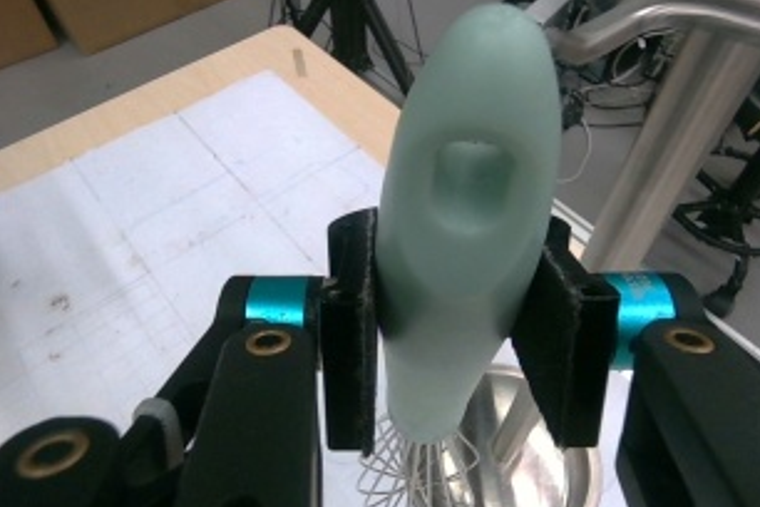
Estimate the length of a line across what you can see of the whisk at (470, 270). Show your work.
Physical size: about 2.5 cm
Edges: (376, 253), (528, 281)
Apparent size = sqrt((528 - 376)^2 + (281 - 253)^2) = 155 px
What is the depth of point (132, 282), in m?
0.51
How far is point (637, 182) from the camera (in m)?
0.15
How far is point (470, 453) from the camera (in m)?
0.41
